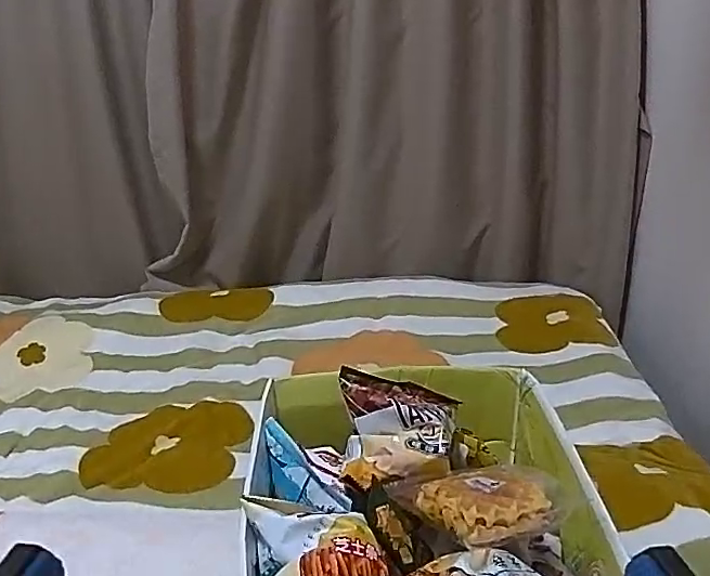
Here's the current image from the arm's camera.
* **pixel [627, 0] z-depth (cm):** 135
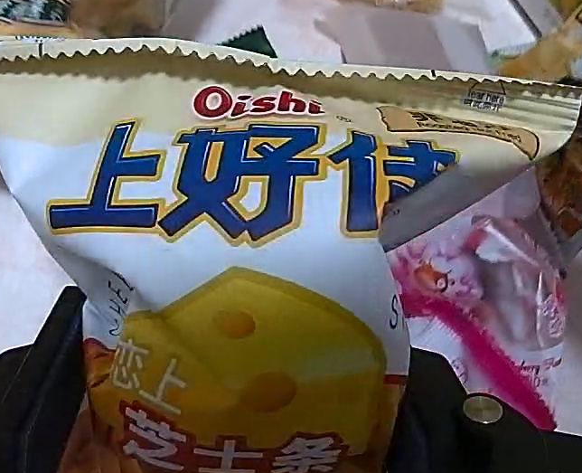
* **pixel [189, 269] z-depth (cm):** 8
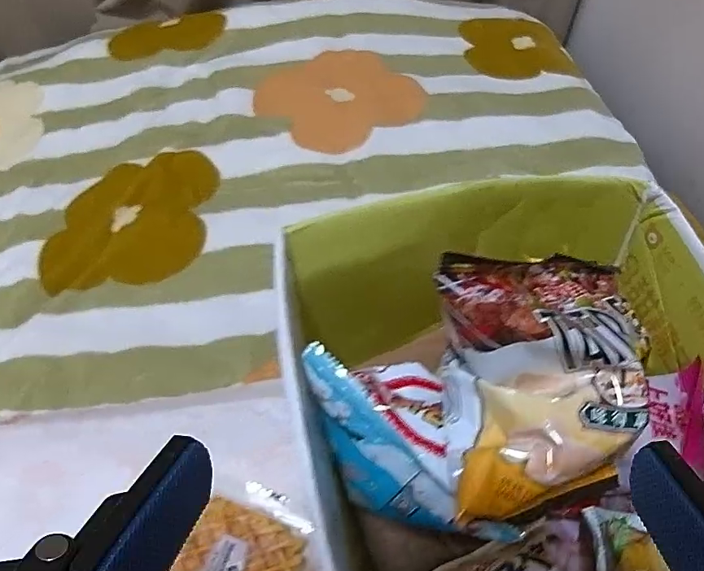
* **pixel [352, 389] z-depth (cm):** 20
